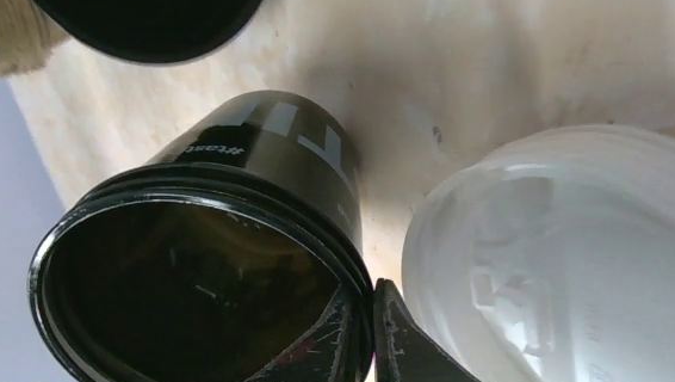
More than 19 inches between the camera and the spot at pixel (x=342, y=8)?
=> No
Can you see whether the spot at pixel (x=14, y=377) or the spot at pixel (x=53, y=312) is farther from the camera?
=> In terms of distance to the camera, between the spot at pixel (x=14, y=377) and the spot at pixel (x=53, y=312) the larger belongs to the spot at pixel (x=14, y=377).
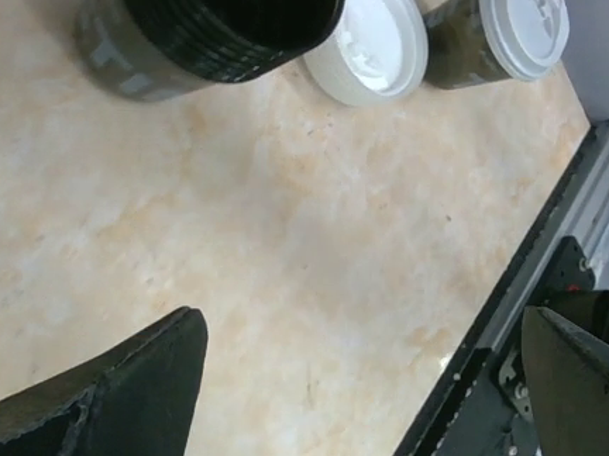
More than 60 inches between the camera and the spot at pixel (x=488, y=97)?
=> No
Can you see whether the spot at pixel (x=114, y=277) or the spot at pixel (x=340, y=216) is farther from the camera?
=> In terms of distance to the camera, between the spot at pixel (x=114, y=277) and the spot at pixel (x=340, y=216) the larger belongs to the spot at pixel (x=340, y=216).
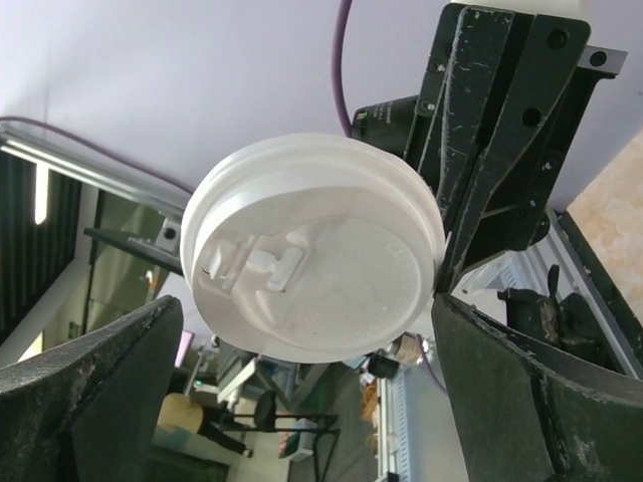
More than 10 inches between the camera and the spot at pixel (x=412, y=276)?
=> No
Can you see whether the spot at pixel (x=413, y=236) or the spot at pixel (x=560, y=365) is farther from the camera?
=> In terms of distance to the camera, between the spot at pixel (x=413, y=236) and the spot at pixel (x=560, y=365) the larger belongs to the spot at pixel (x=413, y=236).
